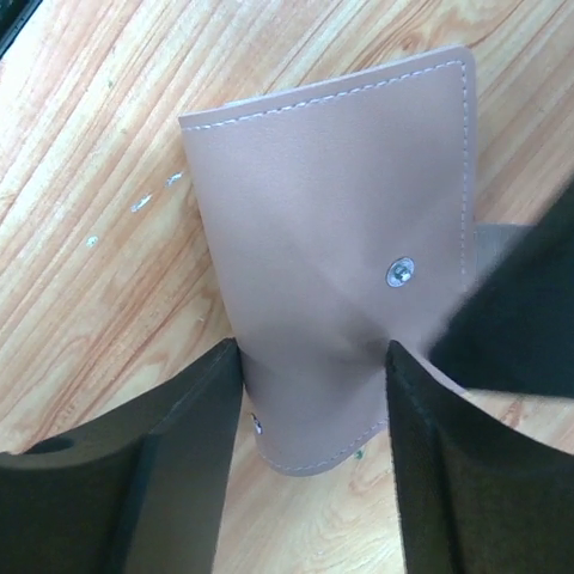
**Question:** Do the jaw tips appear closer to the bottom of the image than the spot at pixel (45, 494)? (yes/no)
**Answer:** no

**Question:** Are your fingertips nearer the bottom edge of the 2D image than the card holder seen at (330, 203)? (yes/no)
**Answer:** yes

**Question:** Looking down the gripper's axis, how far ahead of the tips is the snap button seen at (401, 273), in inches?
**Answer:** around 0.9 in

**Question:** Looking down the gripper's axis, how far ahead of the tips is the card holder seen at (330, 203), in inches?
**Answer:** around 1.0 in

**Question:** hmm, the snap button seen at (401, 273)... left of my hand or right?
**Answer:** right

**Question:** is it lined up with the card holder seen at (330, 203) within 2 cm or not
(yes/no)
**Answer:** no

